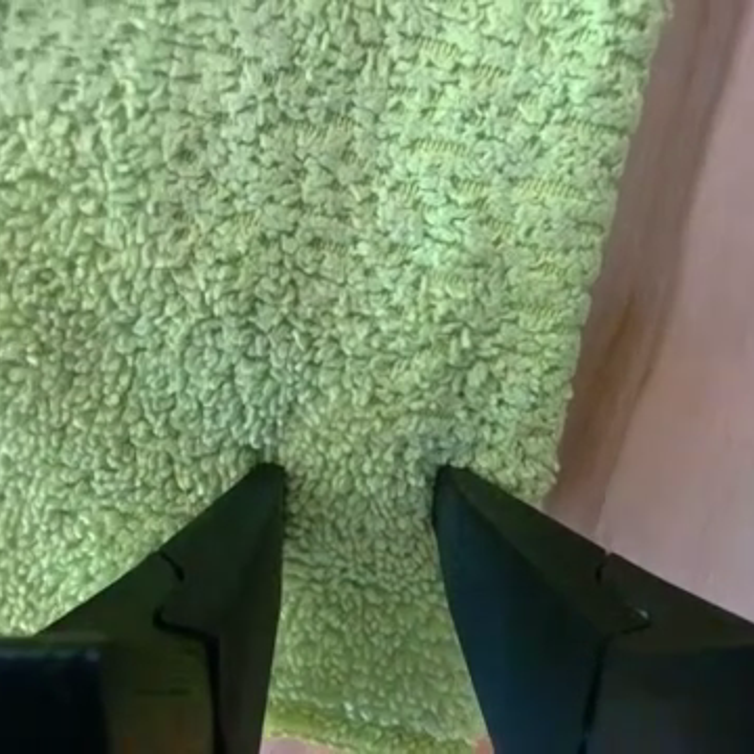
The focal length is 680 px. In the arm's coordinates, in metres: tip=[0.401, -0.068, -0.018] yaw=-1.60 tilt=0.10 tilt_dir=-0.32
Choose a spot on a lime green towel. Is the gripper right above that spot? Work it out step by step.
Lime green towel: pixel (78, 252)
Going straight down, the gripper lands at: (371, 501)
Error right in the image: about -0.043 m
Error up in the image: about 0.040 m
Image right, in the arm's axes = (cos(yaw), sin(yaw)) = (cos(-1.60), sin(-1.60)) = (-0.029, -1.000)
Image up, in the arm's axes = (-sin(yaw), cos(yaw)) = (1.000, -0.029)
Move = error right * image right + error up * image up = -0.043 * (-0.029, -1.000) + 0.040 * (1.000, -0.029) = (0.041, 0.042) m
Target = tip + move = (0.401, -0.068) + (0.041, 0.042) = (0.442, -0.026) m
Distance to move = sqrt(0.041^2 + 0.042^2) = 0.059 m
Lined up (within 0.02 m)? 0.059 >= 0.02, so no
